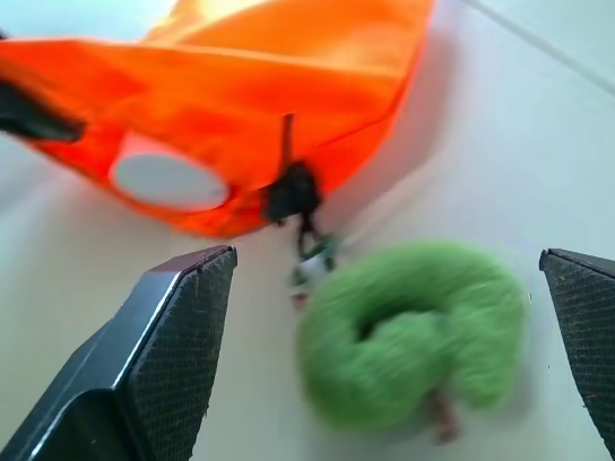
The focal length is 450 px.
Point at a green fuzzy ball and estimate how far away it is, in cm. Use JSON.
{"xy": [407, 321], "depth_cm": 12.9}
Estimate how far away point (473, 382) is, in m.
0.120
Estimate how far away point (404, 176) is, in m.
0.194
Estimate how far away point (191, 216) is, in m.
0.178
